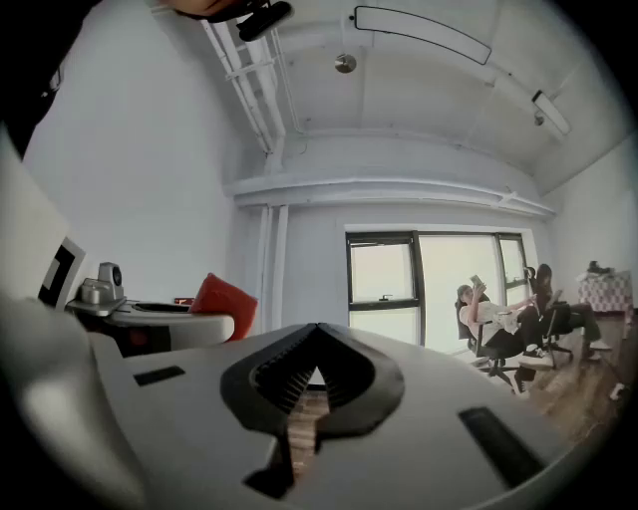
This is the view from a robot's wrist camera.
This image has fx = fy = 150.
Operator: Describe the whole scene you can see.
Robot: My wide-angle view shows a white-walled room with a wood-look floor, exposed pipes and dark-framed windows. Two people are sitting back in dark chairs near the windows on the right, and on the left there is a red object beside a pale surface with a small silver-grey device on it. The black jaws of my gripper are in the foreground.
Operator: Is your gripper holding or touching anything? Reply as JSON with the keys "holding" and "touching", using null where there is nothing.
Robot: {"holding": null, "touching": null}
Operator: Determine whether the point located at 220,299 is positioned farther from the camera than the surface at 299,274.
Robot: no
